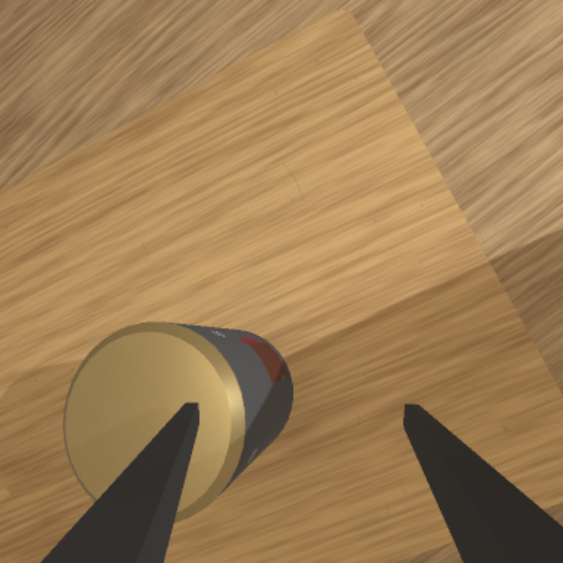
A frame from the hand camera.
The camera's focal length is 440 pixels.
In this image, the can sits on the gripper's left.
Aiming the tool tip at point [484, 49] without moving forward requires twelve centimetres right and fifteen centimetres up.
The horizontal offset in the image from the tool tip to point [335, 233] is three centimetres right.
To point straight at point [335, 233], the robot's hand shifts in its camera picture up.
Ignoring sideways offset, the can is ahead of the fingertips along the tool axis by two centimetres.
